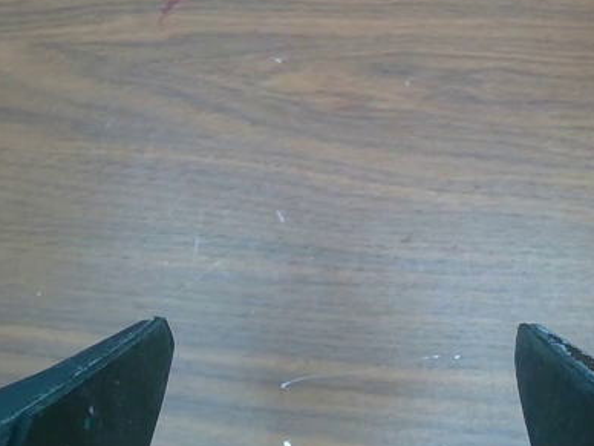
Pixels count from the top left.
1. How far away does point (407,54) sit from the point where this was shot in metres?
Point (407,54) sits about 0.298 metres away.
2. Range to point (437,11) in metres?
I'd say 0.302 metres.
3. what is distance of point (161,66) to the camera
(in metres)
I'd say 0.304 metres.
